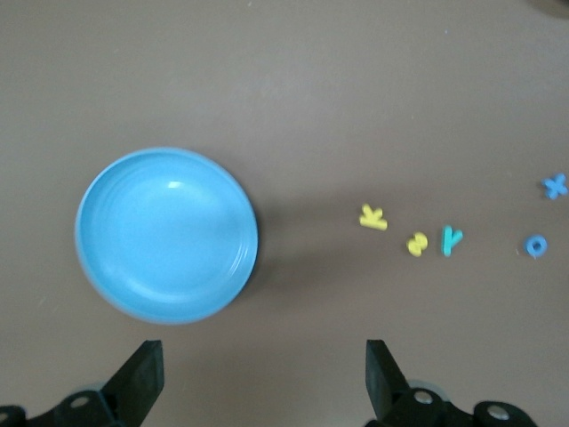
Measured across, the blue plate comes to 8 inches.
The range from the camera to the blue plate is 16 inches.
